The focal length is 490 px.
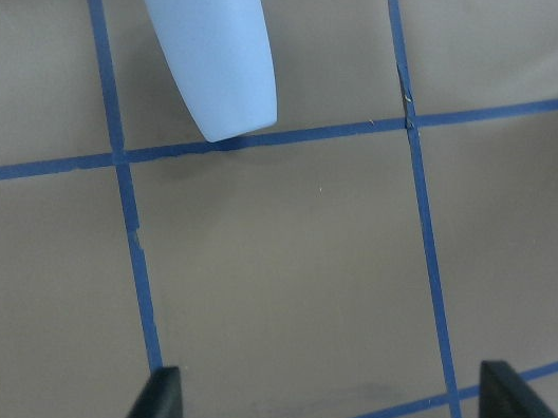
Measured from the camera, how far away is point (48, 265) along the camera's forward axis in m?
0.36

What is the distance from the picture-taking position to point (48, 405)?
0.36 m

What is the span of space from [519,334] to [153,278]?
325 mm

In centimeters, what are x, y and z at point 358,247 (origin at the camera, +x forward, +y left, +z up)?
(40.9, -6.7, -3.2)

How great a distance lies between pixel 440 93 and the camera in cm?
42.3

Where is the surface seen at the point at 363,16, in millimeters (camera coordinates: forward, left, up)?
(408, -71, 162)

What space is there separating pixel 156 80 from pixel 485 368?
314 millimetres

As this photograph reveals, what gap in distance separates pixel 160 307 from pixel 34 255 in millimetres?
97

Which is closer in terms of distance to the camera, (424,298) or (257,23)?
(257,23)

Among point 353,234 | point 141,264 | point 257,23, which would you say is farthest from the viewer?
point 353,234

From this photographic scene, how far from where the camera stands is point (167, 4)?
312 mm

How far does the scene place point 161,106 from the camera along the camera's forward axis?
1.232 feet

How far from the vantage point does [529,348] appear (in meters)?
0.44

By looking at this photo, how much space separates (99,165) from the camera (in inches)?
14.40

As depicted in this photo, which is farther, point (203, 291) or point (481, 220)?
point (481, 220)

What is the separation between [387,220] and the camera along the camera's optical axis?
0.41m

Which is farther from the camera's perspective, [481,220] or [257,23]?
[481,220]

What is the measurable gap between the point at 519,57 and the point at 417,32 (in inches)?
4.01

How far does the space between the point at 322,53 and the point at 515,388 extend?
328 millimetres

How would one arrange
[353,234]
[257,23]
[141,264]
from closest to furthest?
[257,23]
[141,264]
[353,234]

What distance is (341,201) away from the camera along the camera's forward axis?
0.41 metres

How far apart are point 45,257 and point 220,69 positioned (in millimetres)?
186

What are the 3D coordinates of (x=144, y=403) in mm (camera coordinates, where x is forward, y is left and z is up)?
(125, 34, -49)
